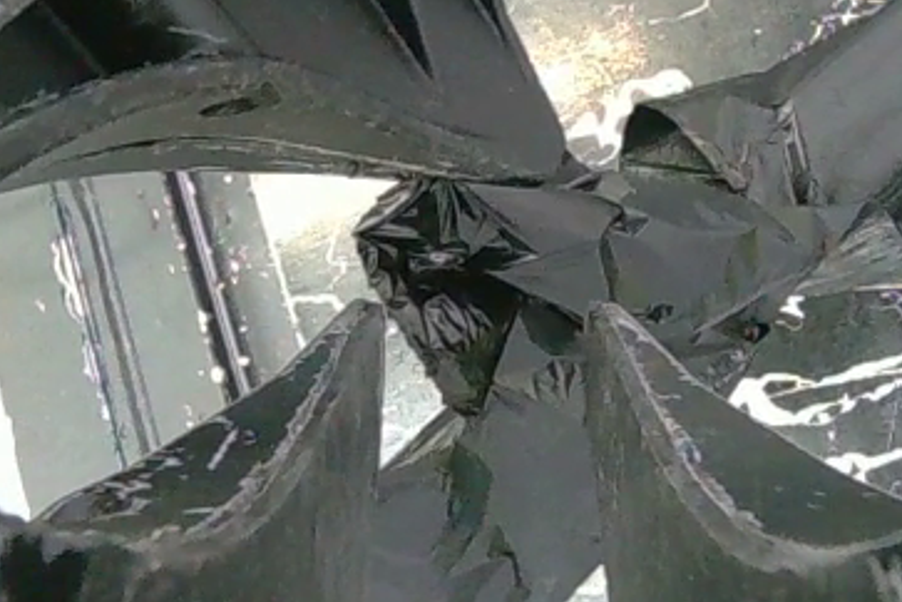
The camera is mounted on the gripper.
What lateral correction lines the TCP up with the black trash bag at 515,262?
=> right by 0.005 metres
Along the line the hand is pointing, how far ahead of the fingertips does the black trash bag at 515,262 lie?
=> 0.018 metres
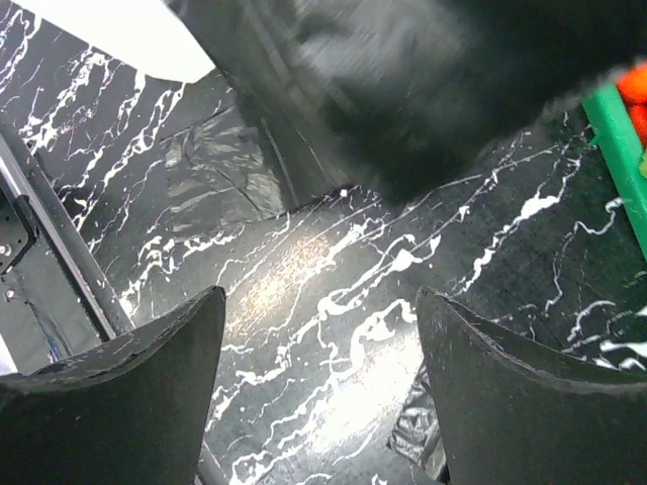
What lateral correction lines the TCP up with the green tray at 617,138?
=> right by 0.176 metres
Along the line the hand is pointing, how far ahead of the fingertips does the green tray lie?
=> 0.118 metres
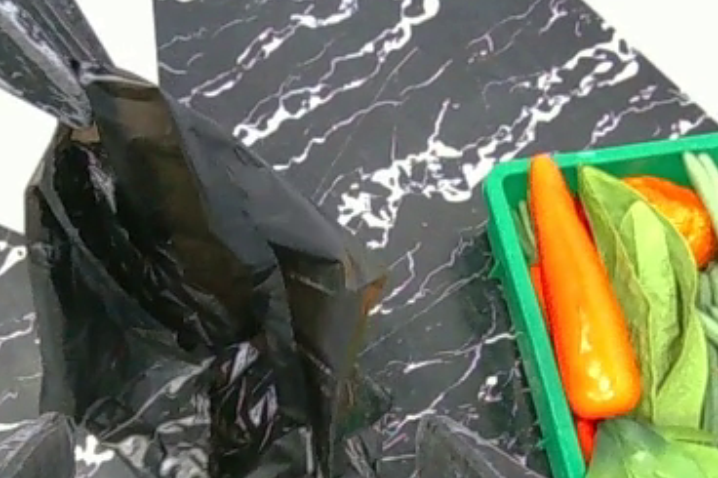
What lateral correction lines the TCP up with the black trash bag at 203,301?
=> left by 0.012 metres
Along the line the hand is pointing, how far ahead of the fingertips does the black trash bag at 203,301 lie?
=> 0.052 metres
